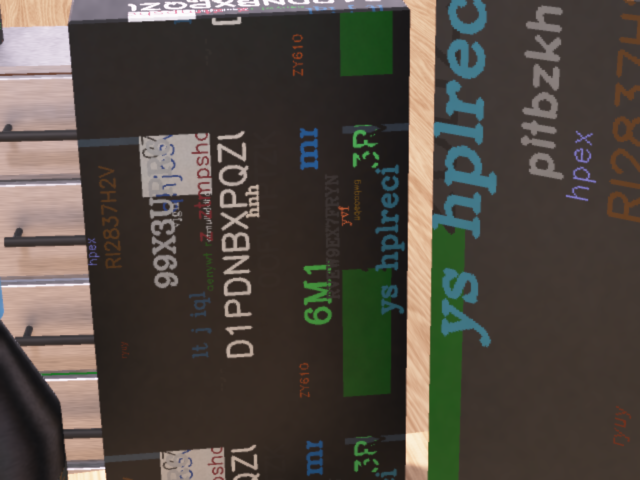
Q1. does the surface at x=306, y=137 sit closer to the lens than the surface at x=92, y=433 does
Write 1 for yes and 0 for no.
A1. 1

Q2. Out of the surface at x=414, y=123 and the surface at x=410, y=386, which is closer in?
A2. surface at x=410, y=386

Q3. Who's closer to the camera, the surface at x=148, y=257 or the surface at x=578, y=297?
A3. surface at x=578, y=297

